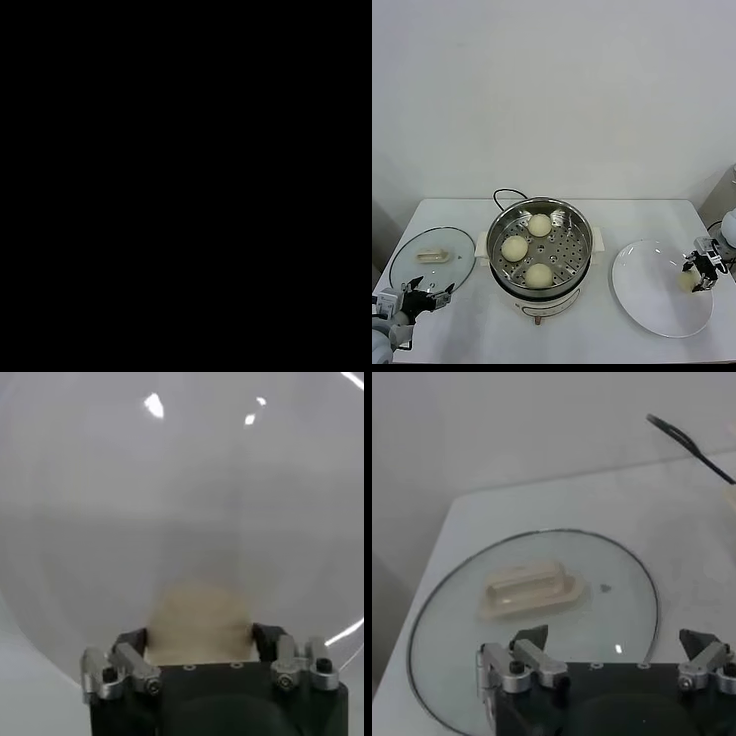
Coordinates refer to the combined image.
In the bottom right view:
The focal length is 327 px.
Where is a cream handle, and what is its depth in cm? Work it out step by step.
Location: (524, 590)
Edges: (482, 598), (576, 576)
Span in the image = sqrt((576 - 482)**2 + (598 - 576)**2) = 97 px
True span ~ 10.1 cm
Distance = focal length * true span / span in the image = 327 * 10.1 / 97 = 34.0 cm
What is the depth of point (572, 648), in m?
0.33
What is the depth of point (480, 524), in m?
0.51
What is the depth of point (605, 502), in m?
0.52
